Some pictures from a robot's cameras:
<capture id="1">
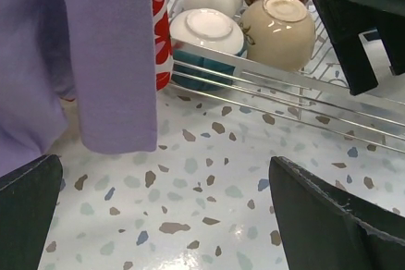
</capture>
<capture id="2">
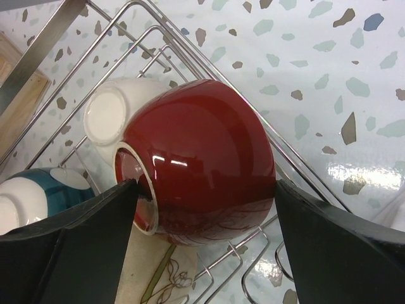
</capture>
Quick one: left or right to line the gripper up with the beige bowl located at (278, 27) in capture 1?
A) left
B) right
B)
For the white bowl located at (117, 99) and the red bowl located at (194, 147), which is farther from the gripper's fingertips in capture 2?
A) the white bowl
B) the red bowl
A)
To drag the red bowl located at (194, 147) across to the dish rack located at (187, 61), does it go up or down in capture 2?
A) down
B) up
B)
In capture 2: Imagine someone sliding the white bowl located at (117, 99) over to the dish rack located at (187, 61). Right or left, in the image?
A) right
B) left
A)
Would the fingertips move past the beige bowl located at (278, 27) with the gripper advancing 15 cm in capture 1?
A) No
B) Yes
A)
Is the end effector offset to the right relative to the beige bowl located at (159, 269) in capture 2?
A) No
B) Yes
B)
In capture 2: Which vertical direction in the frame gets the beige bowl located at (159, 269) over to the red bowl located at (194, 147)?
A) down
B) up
B)
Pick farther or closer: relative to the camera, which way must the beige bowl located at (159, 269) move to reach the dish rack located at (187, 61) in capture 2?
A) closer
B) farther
B)
